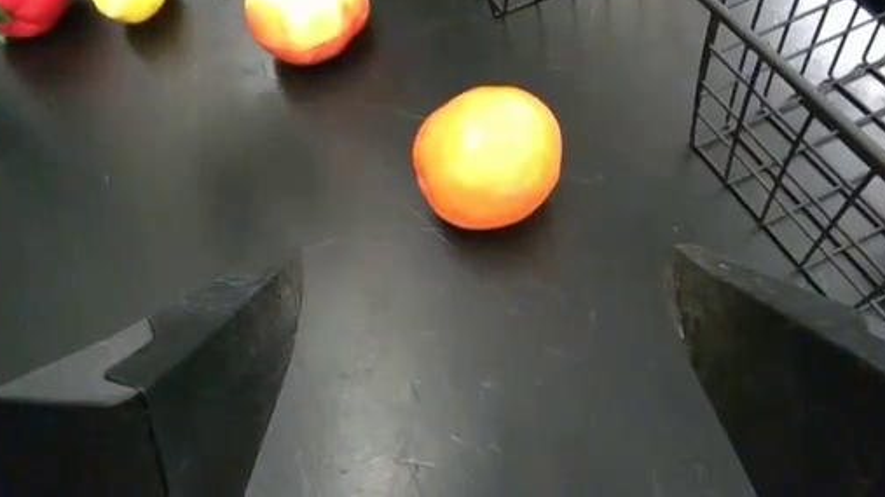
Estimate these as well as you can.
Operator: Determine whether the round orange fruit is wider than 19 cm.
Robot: no
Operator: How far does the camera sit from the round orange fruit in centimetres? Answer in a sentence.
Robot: The scene depth at the round orange fruit is 27.2 cm.
